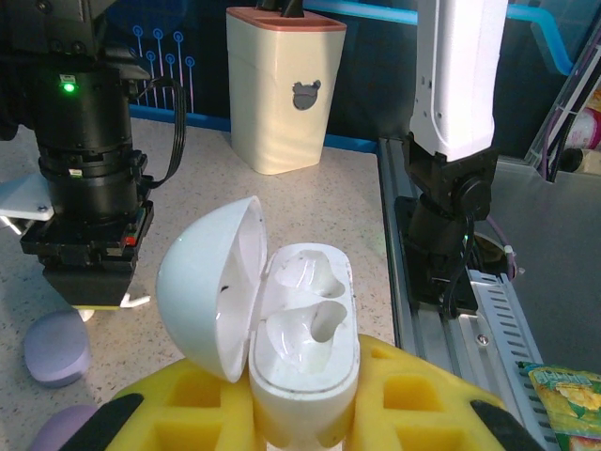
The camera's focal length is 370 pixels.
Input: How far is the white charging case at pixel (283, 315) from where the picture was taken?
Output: 6.9 centimeters
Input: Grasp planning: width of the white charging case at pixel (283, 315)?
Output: 4.0 centimeters
